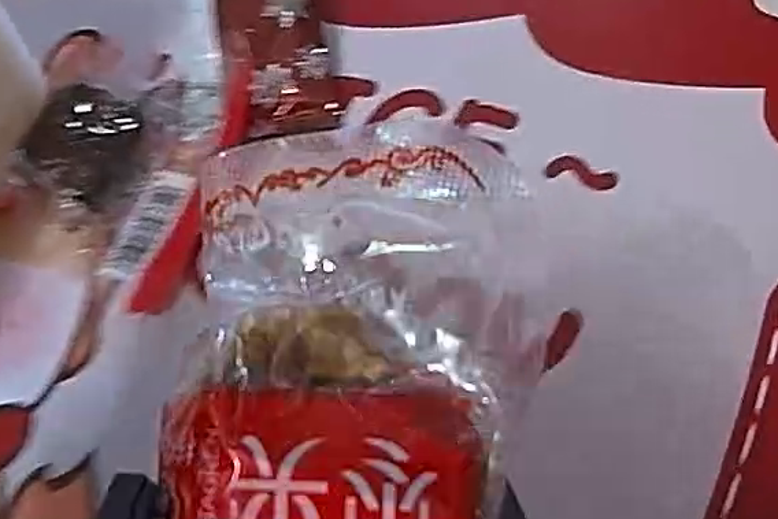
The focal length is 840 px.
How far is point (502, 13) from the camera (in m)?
0.264
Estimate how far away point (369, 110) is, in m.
0.262
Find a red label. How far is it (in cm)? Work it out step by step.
Location: (302, 499)
Opposite edges: (168, 495), (478, 506)
Apparent span = sqrt((478 - 168)^2 + (506 - 495)^2) = 310 px
Physical span: about 3.8 cm
Depth = focal length * physical span / apparent span = 840 * 3.8 / 310 = 10.3 cm
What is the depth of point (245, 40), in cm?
26.8
